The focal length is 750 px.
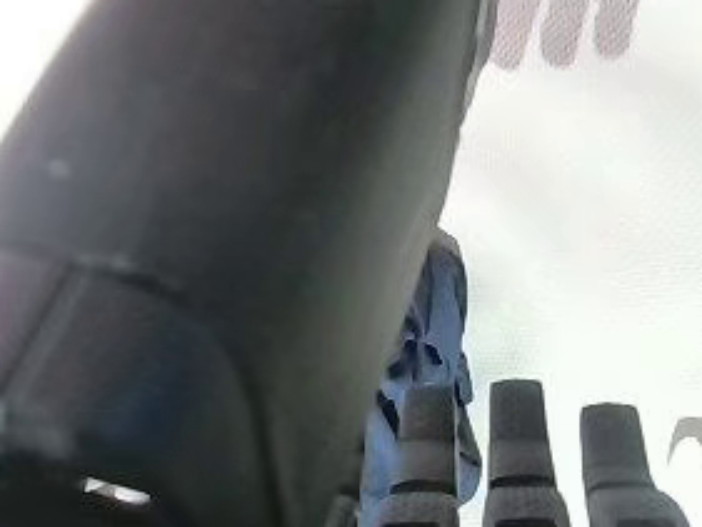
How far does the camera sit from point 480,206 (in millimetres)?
397

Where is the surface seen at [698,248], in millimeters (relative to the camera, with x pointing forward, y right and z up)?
(329, 154, 7)

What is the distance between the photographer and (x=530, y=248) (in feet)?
1.237

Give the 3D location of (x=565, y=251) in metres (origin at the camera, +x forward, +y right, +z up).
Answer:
(0.365, 0.105, 0.007)

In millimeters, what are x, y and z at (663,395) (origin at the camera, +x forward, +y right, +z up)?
(327, 141, -59)

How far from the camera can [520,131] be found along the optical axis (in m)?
0.389

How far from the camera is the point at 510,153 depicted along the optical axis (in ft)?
1.280

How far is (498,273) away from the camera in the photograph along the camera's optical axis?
388 millimetres

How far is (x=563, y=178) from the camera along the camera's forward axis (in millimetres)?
372

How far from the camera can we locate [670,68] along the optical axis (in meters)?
0.355

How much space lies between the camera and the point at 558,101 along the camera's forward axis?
381 mm

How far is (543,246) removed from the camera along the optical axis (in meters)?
0.373
